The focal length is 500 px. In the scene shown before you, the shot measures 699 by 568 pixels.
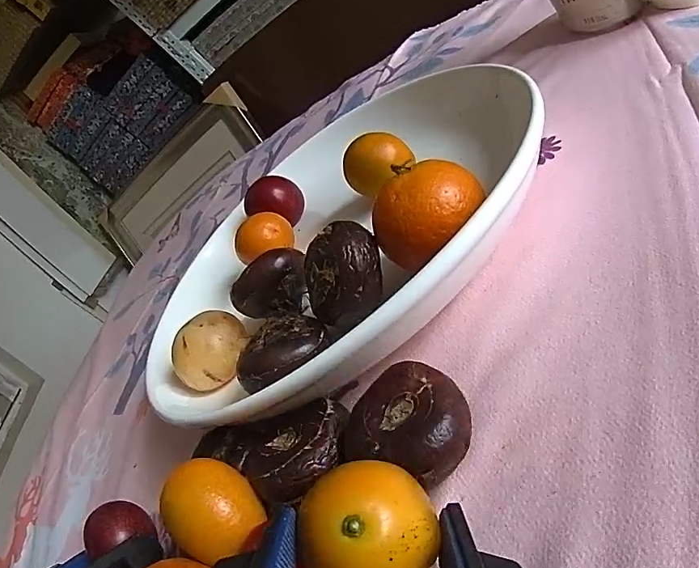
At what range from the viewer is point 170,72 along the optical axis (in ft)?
4.19

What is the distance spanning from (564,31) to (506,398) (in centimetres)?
30.8

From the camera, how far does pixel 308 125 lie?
0.54 meters

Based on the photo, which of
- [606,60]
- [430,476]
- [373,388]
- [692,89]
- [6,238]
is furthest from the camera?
[6,238]

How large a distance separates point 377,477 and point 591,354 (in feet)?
0.24

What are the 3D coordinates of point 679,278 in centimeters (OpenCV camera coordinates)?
(9.8, -0.7, 12.6)

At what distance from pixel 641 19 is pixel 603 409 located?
0.29m

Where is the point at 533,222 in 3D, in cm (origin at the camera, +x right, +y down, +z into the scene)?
(7.3, -2.7, 19.1)

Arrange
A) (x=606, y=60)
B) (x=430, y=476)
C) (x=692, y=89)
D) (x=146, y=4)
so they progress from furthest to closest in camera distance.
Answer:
(x=146, y=4), (x=606, y=60), (x=692, y=89), (x=430, y=476)

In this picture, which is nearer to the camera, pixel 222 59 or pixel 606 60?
pixel 606 60

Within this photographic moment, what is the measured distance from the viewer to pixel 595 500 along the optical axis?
101mm

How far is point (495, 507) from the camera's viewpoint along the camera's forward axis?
0.12 m

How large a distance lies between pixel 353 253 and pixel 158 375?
0.14 meters

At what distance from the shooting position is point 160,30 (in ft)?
3.70

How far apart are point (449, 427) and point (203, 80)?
1.32 metres

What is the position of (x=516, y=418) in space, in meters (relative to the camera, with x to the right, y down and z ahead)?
(0.049, 0.038, 0.135)

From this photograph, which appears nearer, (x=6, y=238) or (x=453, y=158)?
(x=453, y=158)

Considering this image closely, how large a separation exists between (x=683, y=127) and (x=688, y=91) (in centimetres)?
3.2

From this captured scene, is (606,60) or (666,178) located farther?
(606,60)

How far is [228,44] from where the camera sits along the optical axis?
118.5 centimetres

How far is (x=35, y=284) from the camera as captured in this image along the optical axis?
4.261ft

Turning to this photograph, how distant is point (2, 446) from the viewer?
108.6 cm

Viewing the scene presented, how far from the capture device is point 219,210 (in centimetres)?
55.4
